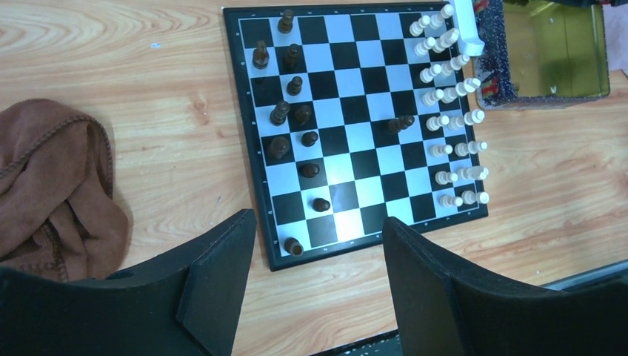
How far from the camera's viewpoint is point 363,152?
1.197ft

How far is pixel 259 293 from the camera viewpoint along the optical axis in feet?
1.130

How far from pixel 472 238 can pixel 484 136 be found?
13.9 centimetres

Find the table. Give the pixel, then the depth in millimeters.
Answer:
(111,44), 317 millimeters

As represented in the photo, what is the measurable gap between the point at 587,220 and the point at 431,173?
0.288 metres

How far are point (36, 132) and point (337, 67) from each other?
287 mm

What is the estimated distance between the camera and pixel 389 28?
382 millimetres

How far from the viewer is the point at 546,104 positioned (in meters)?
0.422

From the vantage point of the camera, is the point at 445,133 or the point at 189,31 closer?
the point at 189,31

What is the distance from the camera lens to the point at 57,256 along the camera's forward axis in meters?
0.262

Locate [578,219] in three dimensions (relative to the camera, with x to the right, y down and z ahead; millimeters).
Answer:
(384, 57, 469)

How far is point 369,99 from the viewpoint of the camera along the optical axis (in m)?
0.370

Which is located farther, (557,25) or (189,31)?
(557,25)

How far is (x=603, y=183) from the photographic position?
1.593ft

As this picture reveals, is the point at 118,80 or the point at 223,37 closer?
the point at 118,80

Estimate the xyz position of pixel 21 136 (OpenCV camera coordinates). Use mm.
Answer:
(-245, -36, 260)

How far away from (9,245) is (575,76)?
0.689m

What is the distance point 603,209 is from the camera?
483 mm
